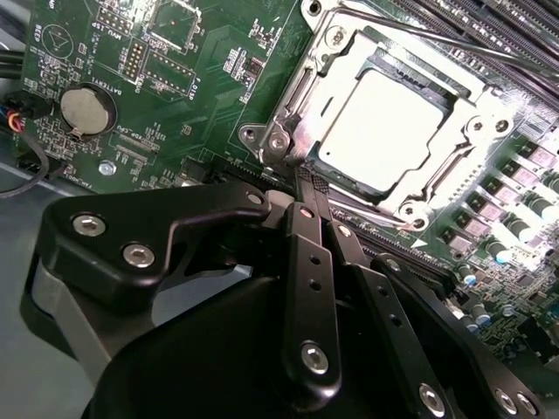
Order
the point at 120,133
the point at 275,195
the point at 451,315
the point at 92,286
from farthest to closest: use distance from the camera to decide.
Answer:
the point at 120,133 > the point at 275,195 > the point at 451,315 > the point at 92,286

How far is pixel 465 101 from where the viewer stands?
138 millimetres

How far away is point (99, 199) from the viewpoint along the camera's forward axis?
0.271 feet

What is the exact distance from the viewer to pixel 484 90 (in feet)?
0.460

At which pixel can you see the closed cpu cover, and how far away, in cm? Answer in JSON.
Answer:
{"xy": [476, 130], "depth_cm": 14.4}

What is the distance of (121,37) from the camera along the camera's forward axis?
0.447 feet

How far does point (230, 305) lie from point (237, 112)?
0.313 ft

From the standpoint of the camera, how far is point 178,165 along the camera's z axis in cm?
16.2

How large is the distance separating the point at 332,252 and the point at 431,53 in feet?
0.290

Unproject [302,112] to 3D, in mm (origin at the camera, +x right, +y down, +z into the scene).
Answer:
(10, -39, 141)

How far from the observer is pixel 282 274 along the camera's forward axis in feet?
0.302

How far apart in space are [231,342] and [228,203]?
4.6 cm

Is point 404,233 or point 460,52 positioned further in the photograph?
point 404,233

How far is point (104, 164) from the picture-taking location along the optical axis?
160mm

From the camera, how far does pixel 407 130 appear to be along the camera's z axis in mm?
144

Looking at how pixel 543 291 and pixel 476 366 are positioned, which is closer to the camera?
pixel 476 366

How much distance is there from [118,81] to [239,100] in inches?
2.03

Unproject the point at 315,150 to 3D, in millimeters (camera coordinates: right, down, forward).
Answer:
(16, -25, 151)
